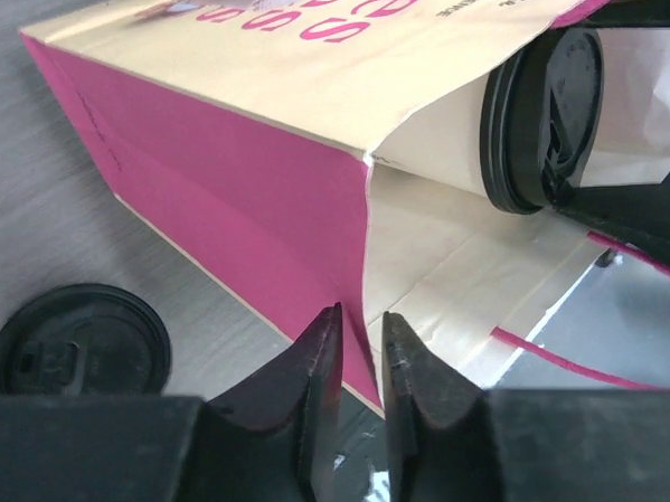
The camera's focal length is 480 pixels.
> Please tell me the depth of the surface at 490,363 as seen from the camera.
178 mm
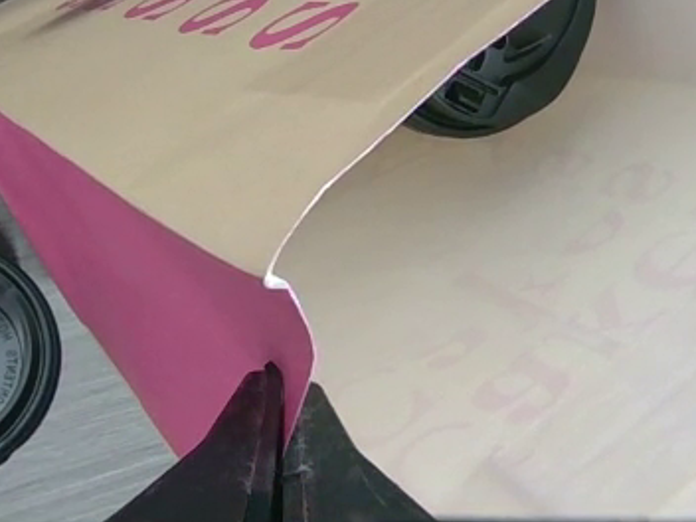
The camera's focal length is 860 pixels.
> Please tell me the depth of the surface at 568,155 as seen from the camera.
358 mm
